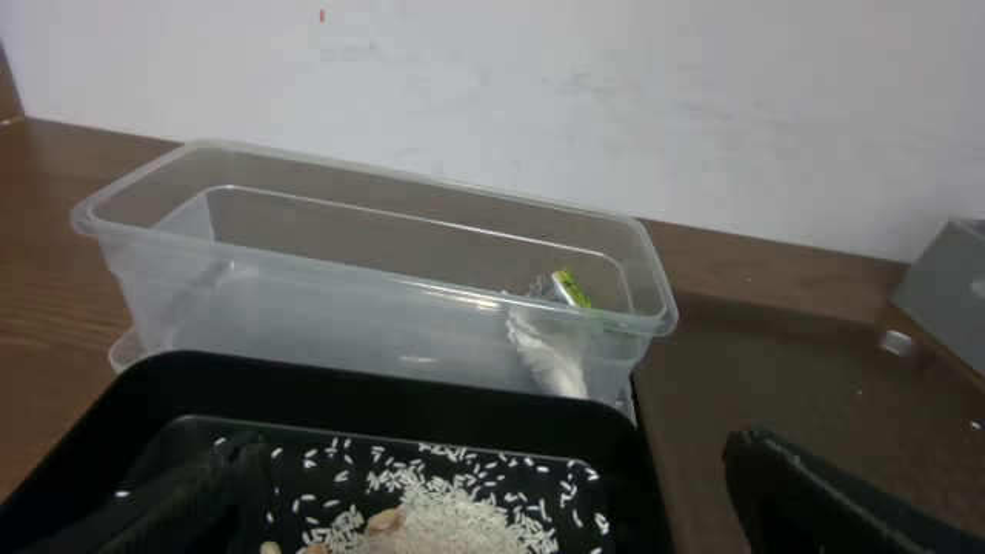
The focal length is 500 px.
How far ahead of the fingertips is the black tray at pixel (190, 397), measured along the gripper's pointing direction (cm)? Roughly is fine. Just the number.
14
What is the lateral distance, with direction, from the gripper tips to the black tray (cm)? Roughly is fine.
17 left
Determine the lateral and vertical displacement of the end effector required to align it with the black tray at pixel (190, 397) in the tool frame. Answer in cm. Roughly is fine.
17 left and 10 down
